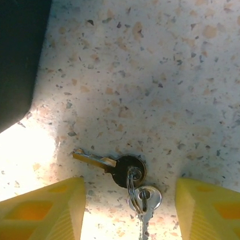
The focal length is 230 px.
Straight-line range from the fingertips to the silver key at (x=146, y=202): 0.9 cm.
